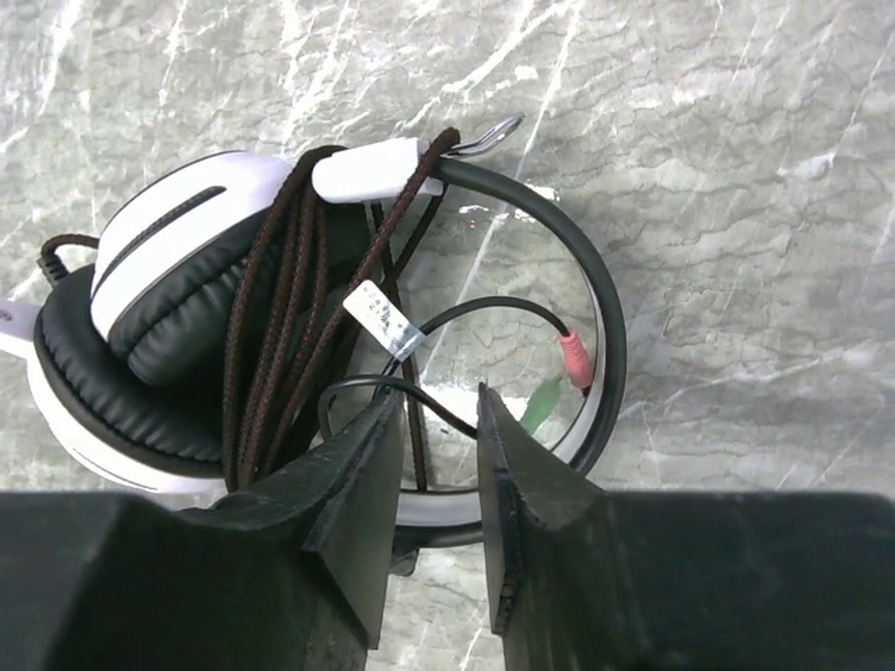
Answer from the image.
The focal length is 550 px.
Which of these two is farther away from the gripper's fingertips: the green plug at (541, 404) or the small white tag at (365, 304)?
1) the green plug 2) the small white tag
1
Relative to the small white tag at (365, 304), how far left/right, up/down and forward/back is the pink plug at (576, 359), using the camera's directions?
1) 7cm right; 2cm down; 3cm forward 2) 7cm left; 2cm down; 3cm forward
1
